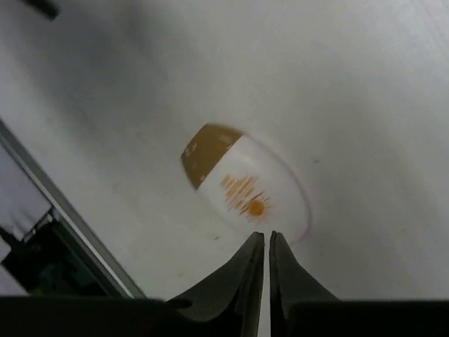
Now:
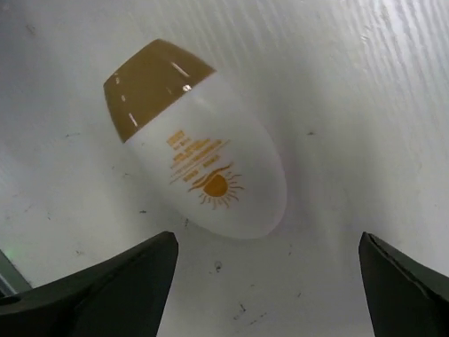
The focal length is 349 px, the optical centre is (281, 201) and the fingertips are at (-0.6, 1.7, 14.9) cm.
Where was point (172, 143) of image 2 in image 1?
[224, 184]
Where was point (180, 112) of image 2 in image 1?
[226, 163]
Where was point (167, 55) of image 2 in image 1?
[215, 132]
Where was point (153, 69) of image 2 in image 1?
[207, 142]
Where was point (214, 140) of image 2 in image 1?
[249, 177]
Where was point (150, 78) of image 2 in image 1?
[206, 148]
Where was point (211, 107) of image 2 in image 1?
[244, 156]
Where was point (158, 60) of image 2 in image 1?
[209, 136]
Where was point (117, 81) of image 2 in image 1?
[188, 154]
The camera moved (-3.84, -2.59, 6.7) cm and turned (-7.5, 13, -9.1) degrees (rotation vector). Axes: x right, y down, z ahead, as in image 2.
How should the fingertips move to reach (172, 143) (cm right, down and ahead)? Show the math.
Match in image 1: (224, 184)
Lens distortion: small
Without the rotation = (224, 184) rotated by (7.5, -13, 9.1) degrees = (144, 119)
Shift in x = 144 − 172 = -28 px
Pixels from centre = 144 − 281 = -137 px
Depth = (focal length × move right − pixels from centre × move ahead) ÷ shift = (349 × (-3.84) − (-137) × 6.7) ÷ (-28) = (-1340.16 − (-917.9)) ÷ (-28) = -422.26 ÷ (-28) = 15.1 cm
Right of the camera = (x − centre x) × depth ÷ focal length = (172 − 281) × 15.1 ÷ 349 = -4.7 cm
Down from the camera = (y − centre y) × depth ÷ focal length = (143 − 201) × 15.1 ÷ 349 = -2.5 cm
Offset = (right, down, depth) − fingertips = (-4.7, -2.5, 15.1) − (-0.6, 1.7, 14.9) = (-4.1, -4.2, 0.2) cm
Between the fingers? no
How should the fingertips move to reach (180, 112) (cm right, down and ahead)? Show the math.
Match in image 1: (226, 163)
Lens distortion: small
Without the rotation = (226, 163) rotated by (7.5, -13, 9.1) degrees = (149, 96)
Shift in x = 149 − 180 = -31 px
Pixels from centre = 149 − 281 = -132 px
Depth = (focal length × move right − pixels from centre × move ahead) ÷ shift = (349 × (-3.84) − (-132) × 6.7) ÷ (-31) = (-1340.16 − (-884.4)) ÷ (-31) = -455.76 ÷ (-31) = 14.7 cm
Right of the camera = (x − centre x) × depth ÷ focal length = (180 − 281) × 14.7 ÷ 349 = -4.3 cm
Down from the camera = (y − centre y) × depth ÷ focal length = (112 − 201) × 14.7 ÷ 349 = -3.7 cm
Offset = (right, down, depth) − fingertips = (-4.3, -3.7, 14.7) − (-0.6, 1.7, 14.9) = (-3.7, -5.4, -0.2) cm
Between the fingers? no
